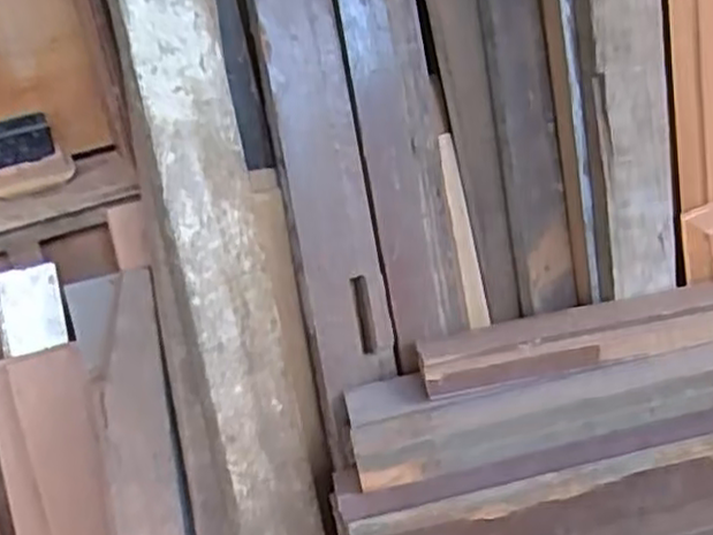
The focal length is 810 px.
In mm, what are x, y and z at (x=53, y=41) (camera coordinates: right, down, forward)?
(-488, -364, 1300)

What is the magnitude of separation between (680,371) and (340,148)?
642 mm

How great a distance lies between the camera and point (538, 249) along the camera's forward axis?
59.56 inches

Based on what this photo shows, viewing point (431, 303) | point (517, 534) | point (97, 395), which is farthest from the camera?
point (431, 303)

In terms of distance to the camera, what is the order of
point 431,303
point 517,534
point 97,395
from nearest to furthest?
point 517,534
point 97,395
point 431,303

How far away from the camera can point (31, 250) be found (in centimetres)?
140.7

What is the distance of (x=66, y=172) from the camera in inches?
53.79

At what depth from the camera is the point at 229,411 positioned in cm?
128.3

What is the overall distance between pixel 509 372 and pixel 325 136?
19.16 inches

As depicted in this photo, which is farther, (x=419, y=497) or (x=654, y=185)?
(x=654, y=185)

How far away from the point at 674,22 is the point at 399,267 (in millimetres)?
657

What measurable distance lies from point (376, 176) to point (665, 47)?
0.56 metres

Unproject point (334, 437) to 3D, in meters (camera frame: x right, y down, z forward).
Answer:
(-0.036, 0.284, 1.370)

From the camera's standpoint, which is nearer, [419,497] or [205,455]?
[419,497]

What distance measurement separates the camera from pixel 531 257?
1.52 m

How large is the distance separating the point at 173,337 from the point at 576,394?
624 mm

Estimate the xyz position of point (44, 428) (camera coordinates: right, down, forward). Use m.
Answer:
(-0.523, 0.270, 1.378)

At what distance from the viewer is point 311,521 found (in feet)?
4.53

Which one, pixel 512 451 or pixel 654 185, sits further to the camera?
pixel 654 185

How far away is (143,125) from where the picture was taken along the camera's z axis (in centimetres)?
121.9

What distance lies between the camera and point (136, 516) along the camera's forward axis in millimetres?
1280

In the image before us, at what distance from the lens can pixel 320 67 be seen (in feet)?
4.32

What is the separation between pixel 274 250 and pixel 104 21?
457mm
